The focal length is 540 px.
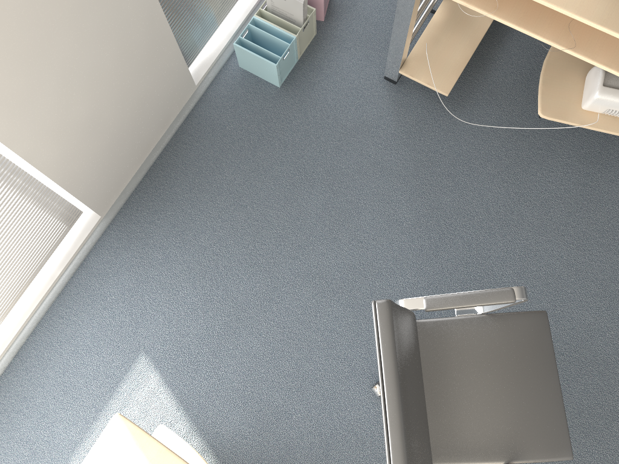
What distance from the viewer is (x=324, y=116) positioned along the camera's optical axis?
8.80 feet

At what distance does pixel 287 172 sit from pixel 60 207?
1026mm

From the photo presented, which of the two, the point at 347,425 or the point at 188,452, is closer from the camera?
the point at 188,452

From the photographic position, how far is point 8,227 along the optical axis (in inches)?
82.0

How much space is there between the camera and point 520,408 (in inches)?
69.3

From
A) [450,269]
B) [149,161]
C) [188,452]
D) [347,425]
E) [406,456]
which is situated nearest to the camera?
[406,456]

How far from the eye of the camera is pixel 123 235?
2544mm

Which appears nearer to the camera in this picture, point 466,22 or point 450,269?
point 450,269

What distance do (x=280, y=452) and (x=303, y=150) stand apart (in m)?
1.39

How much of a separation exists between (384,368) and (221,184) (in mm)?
1520

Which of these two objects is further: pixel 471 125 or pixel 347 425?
pixel 471 125

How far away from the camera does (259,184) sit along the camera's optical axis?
8.51ft

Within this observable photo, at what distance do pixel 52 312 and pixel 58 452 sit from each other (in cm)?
61

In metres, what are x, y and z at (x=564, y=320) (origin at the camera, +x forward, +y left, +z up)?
(2.37, -1.13, -0.39)

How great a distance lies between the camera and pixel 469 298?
1.65 meters

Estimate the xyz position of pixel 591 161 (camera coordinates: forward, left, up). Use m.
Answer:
(2.57, -1.35, 0.34)

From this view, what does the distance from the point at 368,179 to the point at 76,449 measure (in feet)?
5.80

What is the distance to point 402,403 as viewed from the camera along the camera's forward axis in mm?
1316

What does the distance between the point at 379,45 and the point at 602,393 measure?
194cm

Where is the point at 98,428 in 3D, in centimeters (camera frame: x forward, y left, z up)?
(231, 91, -85)

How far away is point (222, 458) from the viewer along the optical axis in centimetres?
226

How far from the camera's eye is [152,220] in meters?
2.56

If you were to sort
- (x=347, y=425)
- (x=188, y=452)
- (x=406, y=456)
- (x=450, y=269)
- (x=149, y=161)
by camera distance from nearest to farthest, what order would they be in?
1. (x=406, y=456)
2. (x=188, y=452)
3. (x=347, y=425)
4. (x=450, y=269)
5. (x=149, y=161)
